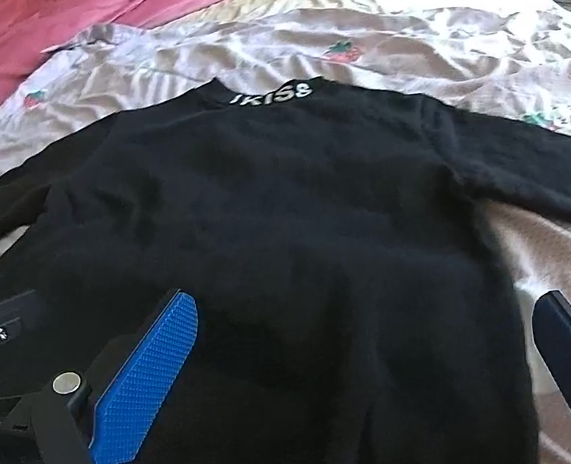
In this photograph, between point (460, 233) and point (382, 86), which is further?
point (382, 86)

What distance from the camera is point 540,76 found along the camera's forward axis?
0.410m

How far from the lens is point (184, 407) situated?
0.761 feet

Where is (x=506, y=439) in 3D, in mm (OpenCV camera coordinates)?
(111, 117, 182)

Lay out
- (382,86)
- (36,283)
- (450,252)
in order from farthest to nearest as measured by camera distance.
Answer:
(382,86)
(36,283)
(450,252)

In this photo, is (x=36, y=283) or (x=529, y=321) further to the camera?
(x=36, y=283)

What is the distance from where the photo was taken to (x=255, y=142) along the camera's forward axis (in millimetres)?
406

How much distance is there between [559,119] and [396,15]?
36.2 centimetres

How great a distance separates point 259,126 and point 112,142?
0.176m

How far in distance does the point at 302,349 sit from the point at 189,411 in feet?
0.261

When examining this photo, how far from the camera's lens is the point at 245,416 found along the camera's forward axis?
0.223 m

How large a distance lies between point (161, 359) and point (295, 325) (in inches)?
6.16

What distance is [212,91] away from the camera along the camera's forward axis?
0.478 m

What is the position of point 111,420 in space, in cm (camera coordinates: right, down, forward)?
(-3.7, 3.9, 7.4)

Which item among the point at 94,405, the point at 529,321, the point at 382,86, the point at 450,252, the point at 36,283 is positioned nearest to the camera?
the point at 94,405

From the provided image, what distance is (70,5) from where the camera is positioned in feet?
2.636

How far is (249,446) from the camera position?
0.212 m

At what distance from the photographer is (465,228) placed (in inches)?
10.91

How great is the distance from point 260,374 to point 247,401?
1.9 cm

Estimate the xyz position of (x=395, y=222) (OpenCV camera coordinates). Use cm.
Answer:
(8.1, -0.6, 30.3)

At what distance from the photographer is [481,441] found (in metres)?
0.186

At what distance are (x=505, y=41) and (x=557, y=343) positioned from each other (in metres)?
0.588
